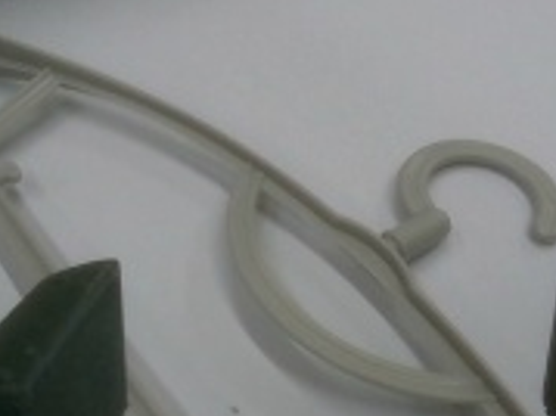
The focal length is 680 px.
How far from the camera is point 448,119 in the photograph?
29.9 centimetres

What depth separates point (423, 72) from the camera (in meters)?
0.322

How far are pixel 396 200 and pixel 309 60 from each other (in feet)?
0.316

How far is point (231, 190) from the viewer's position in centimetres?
26.5

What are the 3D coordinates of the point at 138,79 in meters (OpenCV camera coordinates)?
(-0.064, -0.058, 0.313)

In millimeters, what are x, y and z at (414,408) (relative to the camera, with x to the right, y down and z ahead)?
(42, 61, 202)

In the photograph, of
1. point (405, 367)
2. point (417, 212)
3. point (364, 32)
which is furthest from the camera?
point (364, 32)

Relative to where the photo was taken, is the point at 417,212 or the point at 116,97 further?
the point at 116,97

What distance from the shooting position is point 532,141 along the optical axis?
290 mm

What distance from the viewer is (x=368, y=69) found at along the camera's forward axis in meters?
0.322

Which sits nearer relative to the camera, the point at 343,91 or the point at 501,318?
the point at 501,318

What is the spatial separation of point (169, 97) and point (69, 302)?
8.94 inches

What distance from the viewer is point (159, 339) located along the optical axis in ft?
0.713

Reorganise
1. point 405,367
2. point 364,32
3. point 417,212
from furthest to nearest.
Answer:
point 364,32 → point 417,212 → point 405,367

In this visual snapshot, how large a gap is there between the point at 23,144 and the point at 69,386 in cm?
22.2

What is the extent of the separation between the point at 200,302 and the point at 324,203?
0.060 metres

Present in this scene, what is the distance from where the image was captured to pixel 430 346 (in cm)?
21.6

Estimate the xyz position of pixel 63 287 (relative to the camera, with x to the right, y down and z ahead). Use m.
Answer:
(-0.029, 0.011, 0.092)

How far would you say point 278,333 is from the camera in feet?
0.721

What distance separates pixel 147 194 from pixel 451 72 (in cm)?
15.6

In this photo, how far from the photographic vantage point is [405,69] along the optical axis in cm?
32.3

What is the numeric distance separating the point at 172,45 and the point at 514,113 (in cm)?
16.2

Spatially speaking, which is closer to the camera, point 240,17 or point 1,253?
point 1,253
